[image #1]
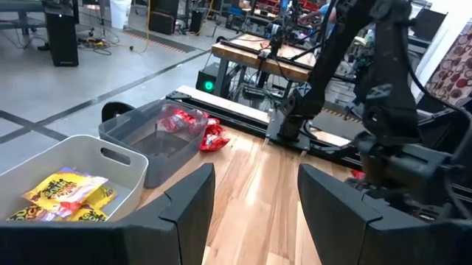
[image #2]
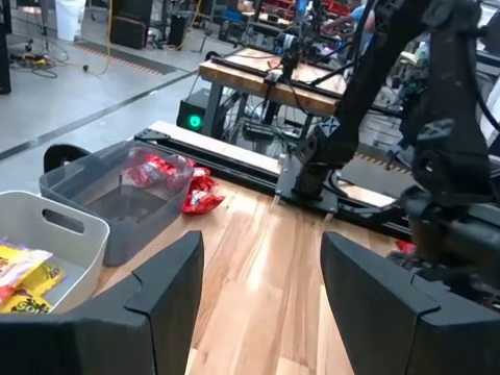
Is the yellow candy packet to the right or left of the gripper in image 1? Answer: Left
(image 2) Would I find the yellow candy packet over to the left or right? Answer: Left
